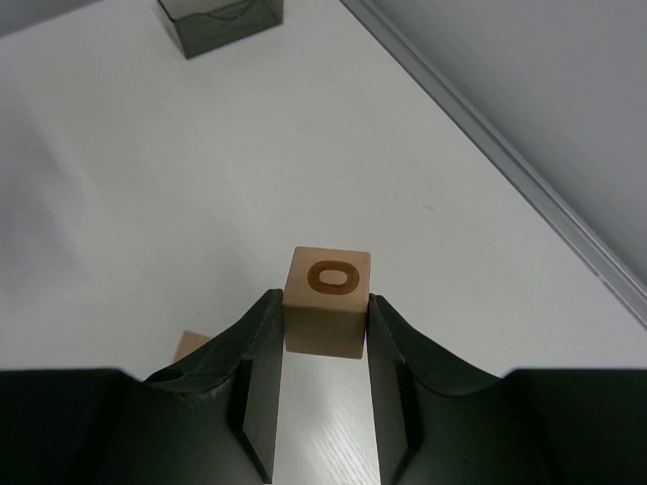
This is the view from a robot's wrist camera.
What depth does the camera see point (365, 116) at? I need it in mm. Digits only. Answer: 529
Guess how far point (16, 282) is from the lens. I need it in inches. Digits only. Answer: 16.5
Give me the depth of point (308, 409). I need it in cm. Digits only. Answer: 39.8
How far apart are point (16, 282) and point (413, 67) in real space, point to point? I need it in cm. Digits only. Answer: 56.9
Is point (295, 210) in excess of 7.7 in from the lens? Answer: yes
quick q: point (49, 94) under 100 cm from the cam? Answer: yes
